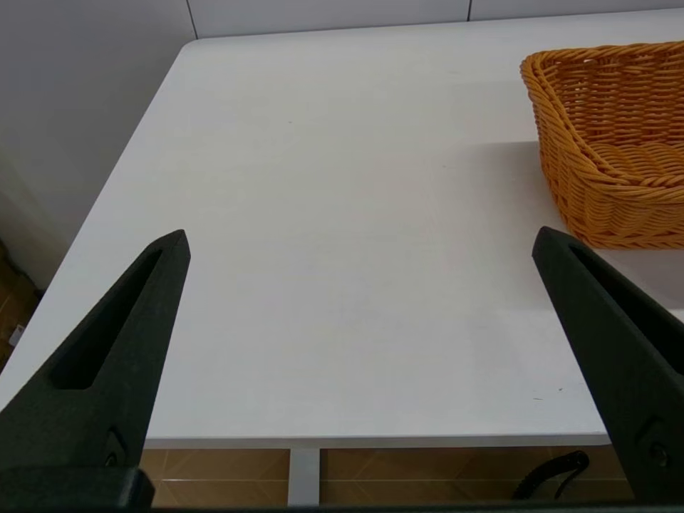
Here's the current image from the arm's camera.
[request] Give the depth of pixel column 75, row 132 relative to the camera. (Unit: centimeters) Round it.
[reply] 81cm
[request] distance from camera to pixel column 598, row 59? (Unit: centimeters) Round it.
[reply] 40cm
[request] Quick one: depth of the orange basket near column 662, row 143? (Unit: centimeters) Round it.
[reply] 44cm
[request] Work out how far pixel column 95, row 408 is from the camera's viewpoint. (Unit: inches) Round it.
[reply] 3in
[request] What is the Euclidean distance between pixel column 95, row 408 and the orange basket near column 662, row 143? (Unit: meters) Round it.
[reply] 0.52m
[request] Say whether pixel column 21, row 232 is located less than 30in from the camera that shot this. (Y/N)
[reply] N
